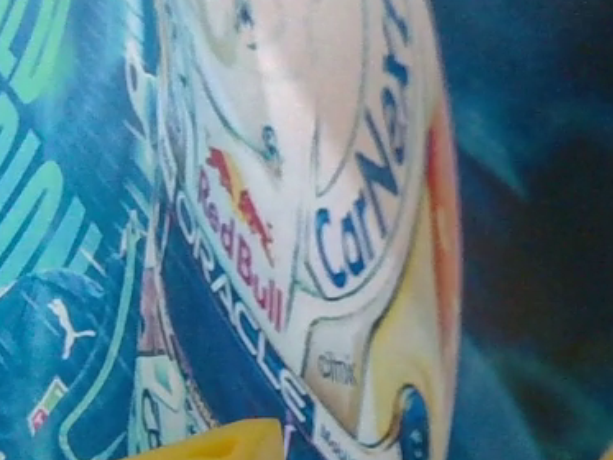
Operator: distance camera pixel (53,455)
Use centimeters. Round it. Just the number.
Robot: 23
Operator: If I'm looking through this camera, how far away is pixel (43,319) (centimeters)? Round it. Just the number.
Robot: 25
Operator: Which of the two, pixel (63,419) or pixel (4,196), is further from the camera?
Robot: pixel (4,196)
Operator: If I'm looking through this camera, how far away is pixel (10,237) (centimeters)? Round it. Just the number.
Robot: 26
